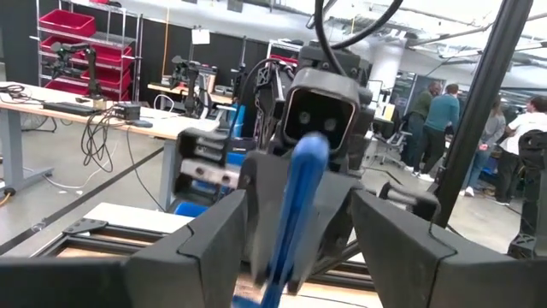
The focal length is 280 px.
Which is the more faraway one, the surface at (295, 29) or the surface at (73, 139)?
The surface at (295, 29).
Depth difference? the surface at (128, 53) vs. the surface at (300, 102). Roughly is fine. Say it as you would aloud.
Four hundred fourteen centimetres.
Please identify which of the surface at (527, 235) and the handle located at (299, 197) is nearest the camera.
The handle located at (299, 197).
How far away from the viewer does the surface at (430, 115) sit? Roughly is fine. Say it as you would aloud.
Four hundred fifteen centimetres.
depth from camera for the surface at (227, 204)
Roughly is fine. Say it as you would aloud.
Nine centimetres.
